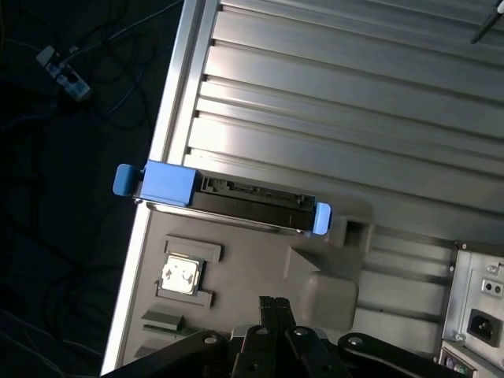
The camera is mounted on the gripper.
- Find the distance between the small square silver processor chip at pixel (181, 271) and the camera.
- Depth: 11.9 in.
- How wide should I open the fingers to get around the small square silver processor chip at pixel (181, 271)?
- I'd say 1.4 in.
